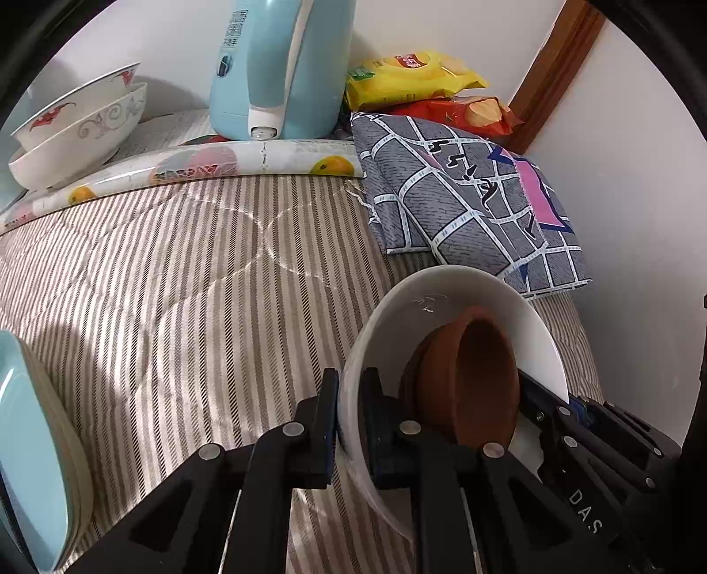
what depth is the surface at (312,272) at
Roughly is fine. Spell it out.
Eighteen centimetres
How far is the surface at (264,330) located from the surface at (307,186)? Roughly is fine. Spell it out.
Fourteen centimetres
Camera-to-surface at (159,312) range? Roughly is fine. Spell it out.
Fourteen centimetres
